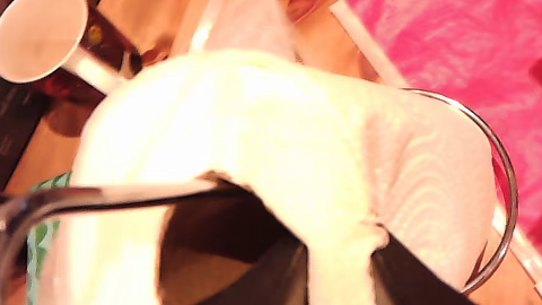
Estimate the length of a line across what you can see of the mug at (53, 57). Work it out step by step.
True size ~ 7.0 cm
Edges: (27, 83), (99, 13)
Apparent size = sqrt((99 - 27)**2 + (83 - 13)**2) = 100 px
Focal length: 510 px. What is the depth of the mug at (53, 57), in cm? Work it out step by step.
Depth = focal length * true size / apparent size = 510 * 7.0 / 100 = 35.7 cm
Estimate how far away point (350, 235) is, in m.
0.098
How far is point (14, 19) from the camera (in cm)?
38.6
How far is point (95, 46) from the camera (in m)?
0.375
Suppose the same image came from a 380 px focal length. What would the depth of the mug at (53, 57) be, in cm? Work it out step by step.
Depth = focal length * true size / apparent size = 380 * 7.0 / 100 = 26.6 cm
